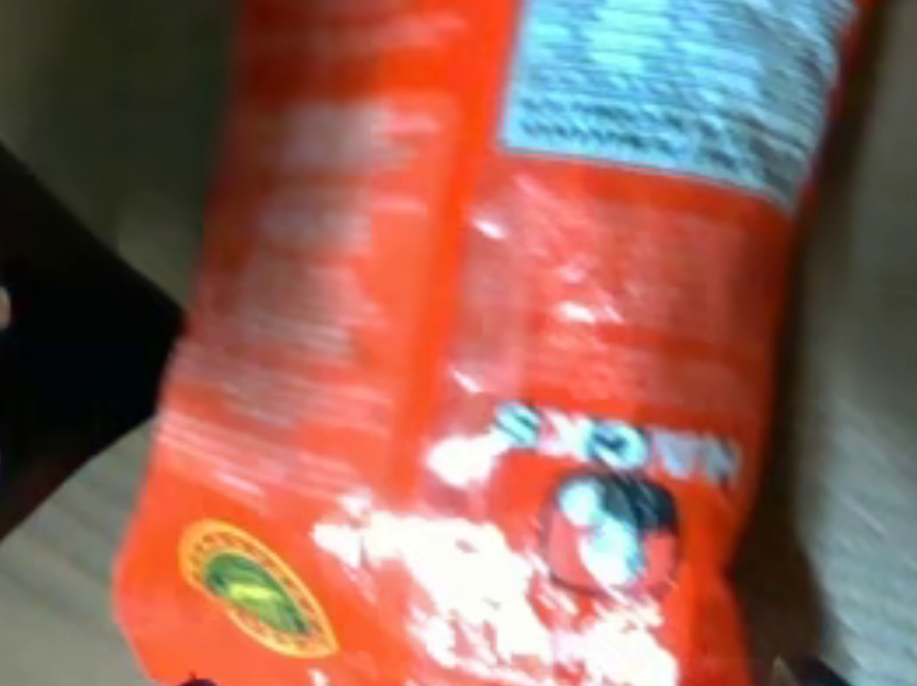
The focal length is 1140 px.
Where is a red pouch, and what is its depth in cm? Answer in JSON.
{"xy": [558, 8], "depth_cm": 15.1}
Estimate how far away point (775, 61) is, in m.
0.148
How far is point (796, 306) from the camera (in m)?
0.172
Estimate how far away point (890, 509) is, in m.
0.166
